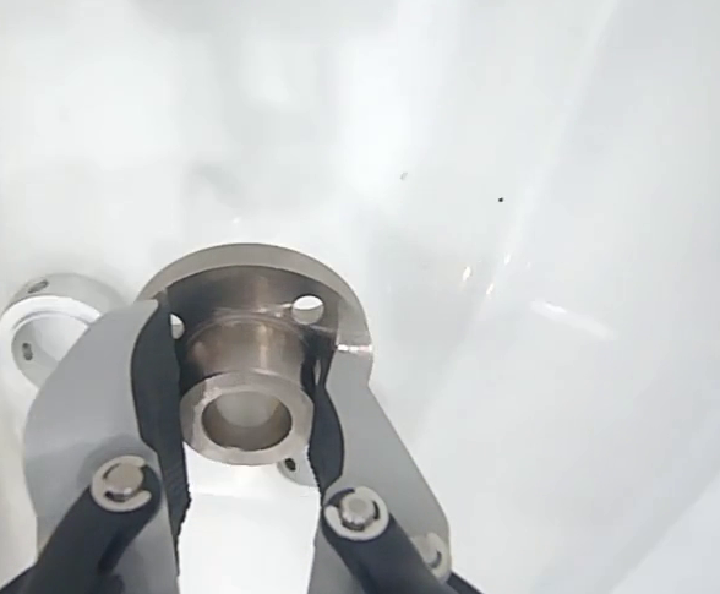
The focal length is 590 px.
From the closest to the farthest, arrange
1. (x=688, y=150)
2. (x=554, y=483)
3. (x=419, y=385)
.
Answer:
1. (x=688, y=150)
2. (x=419, y=385)
3. (x=554, y=483)

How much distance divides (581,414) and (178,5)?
19.8 centimetres

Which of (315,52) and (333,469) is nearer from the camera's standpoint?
(333,469)

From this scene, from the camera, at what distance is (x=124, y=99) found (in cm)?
16.3

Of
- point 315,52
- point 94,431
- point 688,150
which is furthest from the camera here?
point 688,150

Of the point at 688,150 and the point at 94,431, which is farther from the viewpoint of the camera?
the point at 688,150

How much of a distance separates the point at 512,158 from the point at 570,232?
3.2 cm

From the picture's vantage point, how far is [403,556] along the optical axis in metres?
0.081

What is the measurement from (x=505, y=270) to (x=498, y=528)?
135 mm

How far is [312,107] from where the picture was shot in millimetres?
170

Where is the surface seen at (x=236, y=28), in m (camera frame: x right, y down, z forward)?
(-0.032, -0.070, 0.158)

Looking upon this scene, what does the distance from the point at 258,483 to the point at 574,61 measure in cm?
18.7

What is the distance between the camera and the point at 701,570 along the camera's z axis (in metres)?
1.435

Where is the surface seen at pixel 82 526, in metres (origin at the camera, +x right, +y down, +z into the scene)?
(-0.037, 0.031, 0.071)

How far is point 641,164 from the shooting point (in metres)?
0.188

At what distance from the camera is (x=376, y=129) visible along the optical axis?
17.6cm

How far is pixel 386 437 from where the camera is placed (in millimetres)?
105

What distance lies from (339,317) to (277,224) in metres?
0.070

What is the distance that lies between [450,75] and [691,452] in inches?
7.39

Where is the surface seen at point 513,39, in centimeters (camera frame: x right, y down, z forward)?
(3.9, -6.6, 16.8)

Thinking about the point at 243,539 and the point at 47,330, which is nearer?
the point at 47,330

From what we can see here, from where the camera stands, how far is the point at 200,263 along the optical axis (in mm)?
117

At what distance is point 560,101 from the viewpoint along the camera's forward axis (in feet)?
0.581
